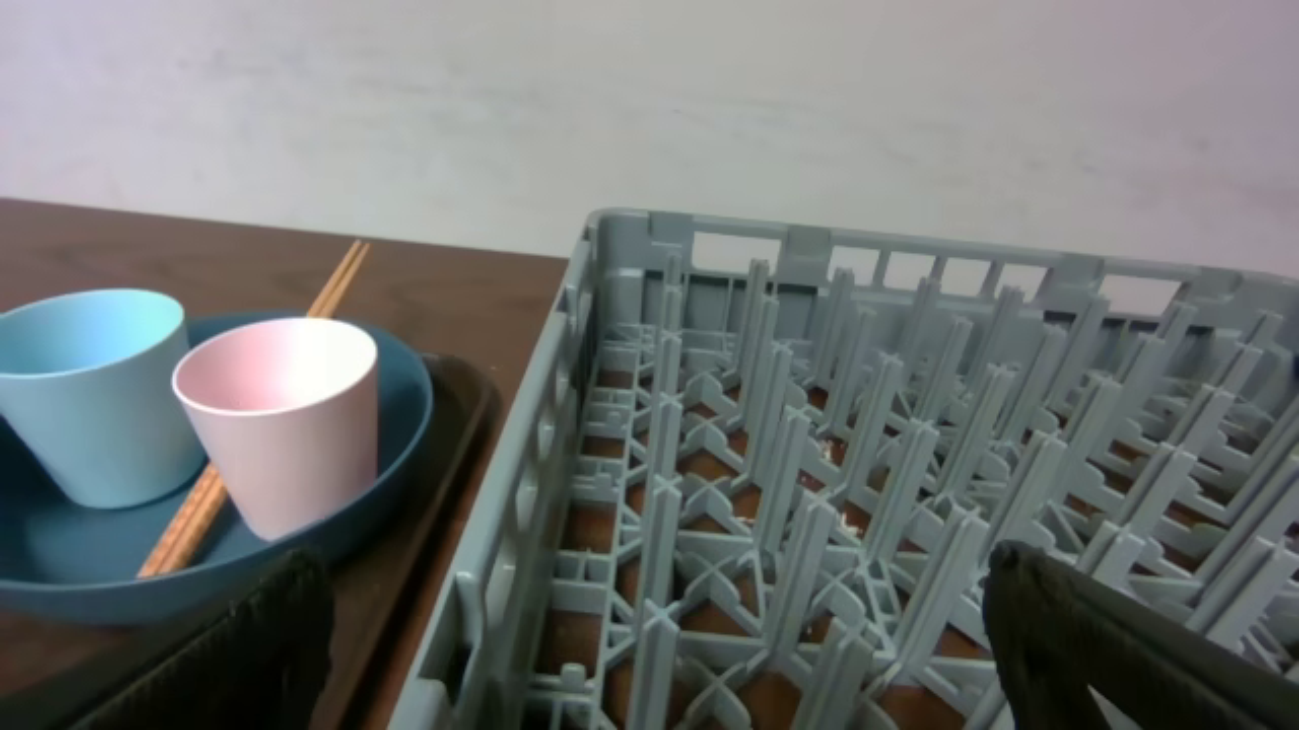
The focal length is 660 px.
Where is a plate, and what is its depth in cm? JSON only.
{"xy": [366, 497], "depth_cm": 27.7}
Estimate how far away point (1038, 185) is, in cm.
53.5
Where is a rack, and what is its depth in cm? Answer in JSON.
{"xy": [853, 487], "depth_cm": 35.2}
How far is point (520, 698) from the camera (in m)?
0.229
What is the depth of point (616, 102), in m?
0.532
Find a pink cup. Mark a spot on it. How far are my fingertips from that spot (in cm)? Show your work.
Where the fingertips would meet: pixel (642, 604), depth ≈ 9.5 cm
Pink cup: pixel (281, 414), depth ≈ 24.3 cm
Forward = object depth − fingertip depth = 24.3 − 9.5 = 14.8 cm
Right of the fingertips ≈ -13.4 cm
Down from the fingertips ≈ -1.5 cm
Total distance = √(forward² + right² + down²) = √(14.8² + (-13.4)² + (-1.5)²) = 20.0 cm
